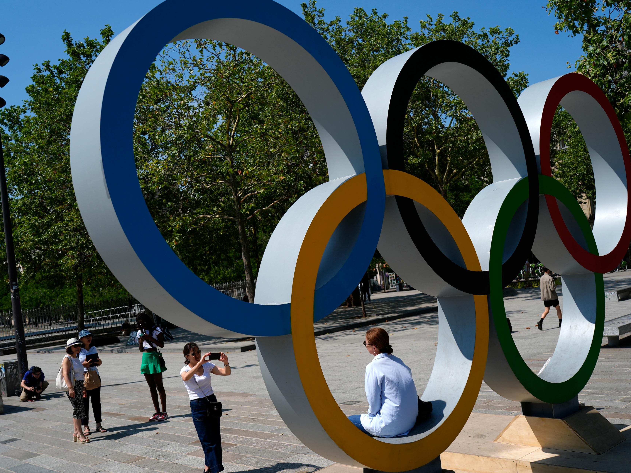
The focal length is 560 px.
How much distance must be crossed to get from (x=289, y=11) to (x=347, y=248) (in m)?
1.84

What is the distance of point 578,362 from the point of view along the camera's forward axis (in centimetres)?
649

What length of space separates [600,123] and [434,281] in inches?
163

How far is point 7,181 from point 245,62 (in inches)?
538

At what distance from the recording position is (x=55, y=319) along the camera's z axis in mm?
29614

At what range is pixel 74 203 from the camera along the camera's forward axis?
23055 millimetres

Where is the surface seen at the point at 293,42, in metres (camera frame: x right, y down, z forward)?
(-0.16, -1.42, 4.10)

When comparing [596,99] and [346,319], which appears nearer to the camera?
[596,99]

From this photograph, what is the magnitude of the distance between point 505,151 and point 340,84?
2525 millimetres

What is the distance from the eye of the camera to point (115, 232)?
3144mm

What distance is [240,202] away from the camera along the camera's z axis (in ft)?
68.1

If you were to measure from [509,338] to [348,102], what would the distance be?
2803 millimetres

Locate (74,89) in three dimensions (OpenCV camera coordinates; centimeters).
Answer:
(-1075, -657, 2501)

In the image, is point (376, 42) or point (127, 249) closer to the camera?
point (127, 249)

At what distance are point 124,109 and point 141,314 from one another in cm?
678

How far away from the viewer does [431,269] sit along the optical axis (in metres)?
4.77

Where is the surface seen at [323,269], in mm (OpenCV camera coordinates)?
(66, 268, 4520)

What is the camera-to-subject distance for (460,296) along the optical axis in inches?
208

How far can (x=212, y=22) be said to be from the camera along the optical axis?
3.76 m

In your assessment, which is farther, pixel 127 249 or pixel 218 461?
pixel 218 461

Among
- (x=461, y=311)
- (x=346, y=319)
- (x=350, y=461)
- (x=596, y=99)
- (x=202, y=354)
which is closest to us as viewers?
(x=350, y=461)

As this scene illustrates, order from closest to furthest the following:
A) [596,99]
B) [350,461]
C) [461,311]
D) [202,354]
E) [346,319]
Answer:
[350,461] → [461,311] → [596,99] → [202,354] → [346,319]

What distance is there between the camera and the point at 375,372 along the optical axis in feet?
14.6
